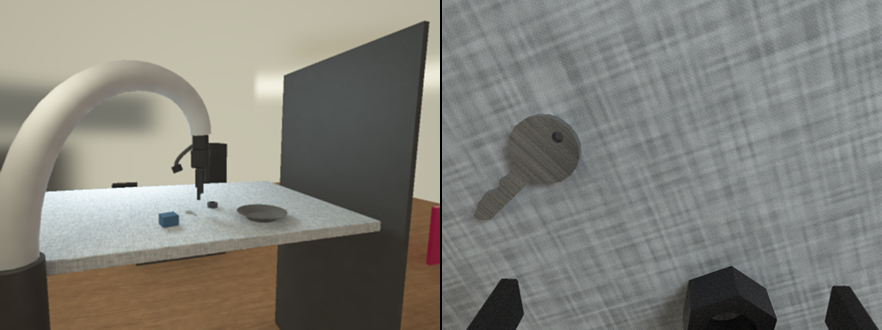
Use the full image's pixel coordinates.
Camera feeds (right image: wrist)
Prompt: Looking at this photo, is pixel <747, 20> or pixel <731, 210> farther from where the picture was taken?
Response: Pixel <731, 210>

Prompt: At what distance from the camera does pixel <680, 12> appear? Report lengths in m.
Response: 0.110 meters

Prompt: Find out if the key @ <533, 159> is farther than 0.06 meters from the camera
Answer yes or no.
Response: Yes

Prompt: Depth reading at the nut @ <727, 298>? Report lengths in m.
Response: 0.128 meters

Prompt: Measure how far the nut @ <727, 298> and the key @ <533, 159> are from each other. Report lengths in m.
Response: 0.085 meters

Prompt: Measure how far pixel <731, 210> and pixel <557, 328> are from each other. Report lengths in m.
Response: 0.094 meters

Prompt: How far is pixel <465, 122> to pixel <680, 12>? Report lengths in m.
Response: 0.082 meters

